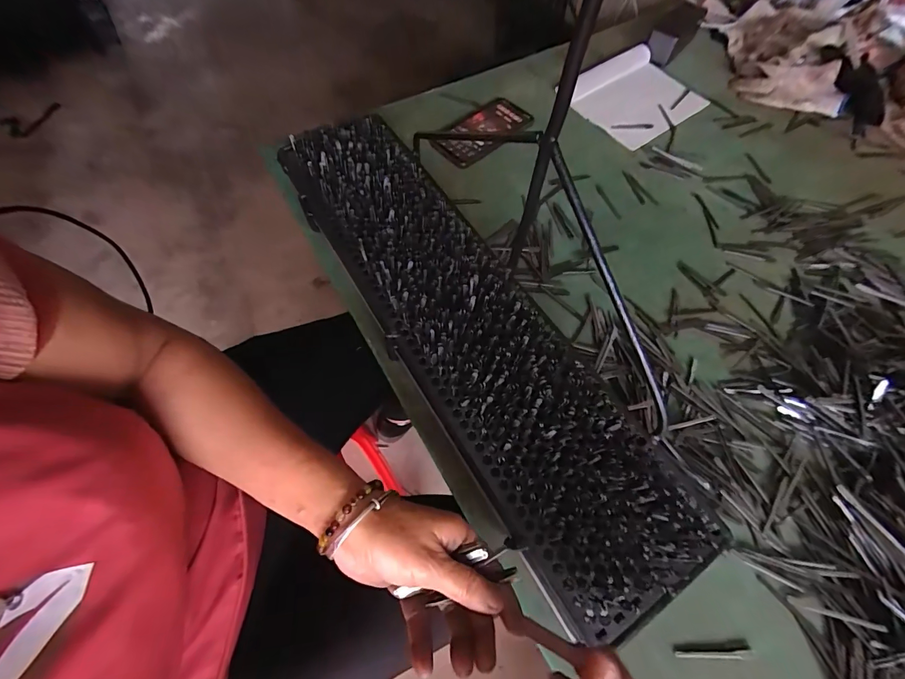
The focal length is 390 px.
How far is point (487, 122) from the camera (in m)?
0.584
